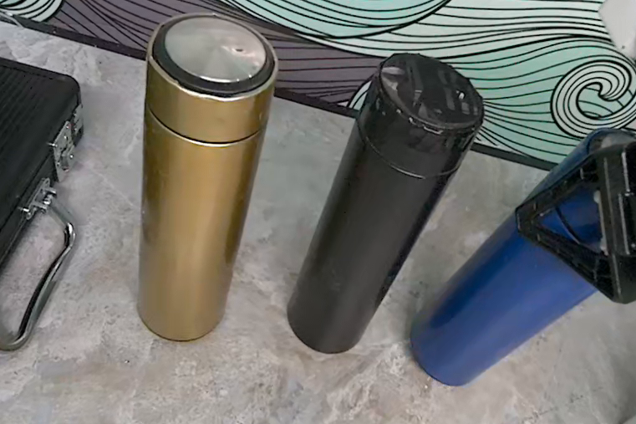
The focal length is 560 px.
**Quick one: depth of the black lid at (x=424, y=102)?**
29.1 centimeters.

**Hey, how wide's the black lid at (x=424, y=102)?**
5.9 centimeters.

